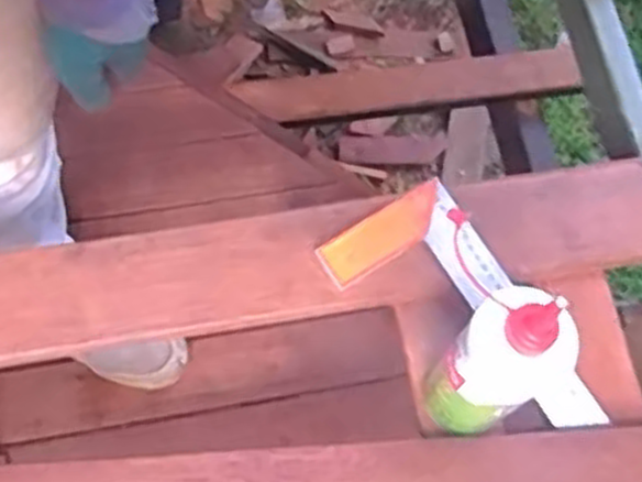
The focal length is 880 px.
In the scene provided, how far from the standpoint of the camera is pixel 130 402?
41.19 inches

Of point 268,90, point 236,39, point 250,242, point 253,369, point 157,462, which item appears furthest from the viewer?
point 236,39

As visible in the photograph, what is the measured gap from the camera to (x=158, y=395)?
41.28 inches

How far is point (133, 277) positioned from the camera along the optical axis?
2.278 ft

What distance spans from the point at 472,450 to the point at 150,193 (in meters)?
0.620

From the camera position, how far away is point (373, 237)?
0.709m

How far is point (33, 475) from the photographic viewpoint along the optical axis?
0.629 metres

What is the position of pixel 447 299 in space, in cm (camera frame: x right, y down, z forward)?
(10.2, 4.7, 70.8)

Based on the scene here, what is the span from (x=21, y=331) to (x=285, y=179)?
0.541 metres

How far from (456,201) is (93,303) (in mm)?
306

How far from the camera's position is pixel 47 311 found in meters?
0.679

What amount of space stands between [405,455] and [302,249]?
0.599 feet

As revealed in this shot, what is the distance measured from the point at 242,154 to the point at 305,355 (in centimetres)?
28.3

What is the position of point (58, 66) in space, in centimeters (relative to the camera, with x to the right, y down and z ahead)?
(-19.0, -12.7, 63.6)

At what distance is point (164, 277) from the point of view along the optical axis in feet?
2.287

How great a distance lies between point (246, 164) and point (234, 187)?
0.036 meters

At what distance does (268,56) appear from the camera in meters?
1.994

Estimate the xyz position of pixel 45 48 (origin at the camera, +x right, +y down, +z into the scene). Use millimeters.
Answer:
(-198, -138, 630)

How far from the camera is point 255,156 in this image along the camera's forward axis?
1.164 metres

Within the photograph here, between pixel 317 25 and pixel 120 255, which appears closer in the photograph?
pixel 120 255

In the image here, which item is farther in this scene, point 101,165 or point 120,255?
point 101,165

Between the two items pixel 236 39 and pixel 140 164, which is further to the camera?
pixel 236 39

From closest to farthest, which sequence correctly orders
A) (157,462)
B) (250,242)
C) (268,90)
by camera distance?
(157,462) < (250,242) < (268,90)
